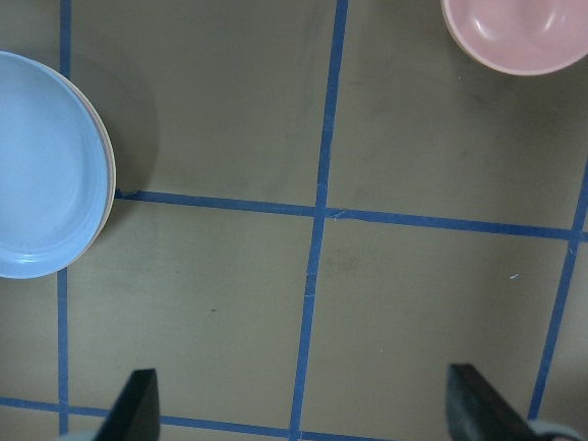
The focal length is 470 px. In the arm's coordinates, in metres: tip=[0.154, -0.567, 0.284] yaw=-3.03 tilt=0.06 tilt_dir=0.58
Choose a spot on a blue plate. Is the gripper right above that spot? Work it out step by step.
Blue plate: pixel (25, 166)
Going straight down, the gripper lands at: (294, 225)
Offset right in the picture ≈ -0.252 m
Offset up in the picture ≈ 0.062 m
Picture right, in the arm's axes = (cos(yaw), sin(yaw)) = (cos(-3.03), sin(-3.03)) = (-0.994, -0.111)
Picture up, in the arm's axes = (-sin(yaw), cos(yaw)) = (0.111, -0.994)
Move = offset right × picture right + offset up × picture up = -0.252 × (-0.994, -0.111) + 0.062 × (0.111, -0.994) = (0.257, -0.034) m
Target = tip + move = (0.154, -0.567) + (0.257, -0.034) = (0.411, -0.601) m
Distance to move = √(0.257² + (-0.034)²) = 0.259 m
Lined up (within 0.02 m)? 0.259 ≥ 0.02, so no
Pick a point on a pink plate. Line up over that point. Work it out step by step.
Pink plate: pixel (517, 15)
Going straight down, the gripper lands at: (294, 225)
Offset right in the picture ≈ 0.190 m
Offset up in the picture ≈ 0.178 m
Picture right, in the arm's axes = (cos(yaw), sin(yaw)) = (cos(-3.03), sin(-3.03)) = (-0.994, -0.111)
Picture up, in the arm's axes = (-sin(yaw), cos(yaw)) = (0.111, -0.994)
Move = offset right × picture right + offset up × picture up = 0.190 × (-0.994, -0.111) + 0.178 × (0.111, -0.994) = (-0.169, -0.198) m
Target = tip + move = (0.154, -0.567) + (-0.169, -0.198) = (-0.015, -0.765) m
Distance to move = √((-0.169)² + (-0.198)²) = 0.260 m
Already lined up (within 0.02 m)? 0.260 ≥ 0.02, so no
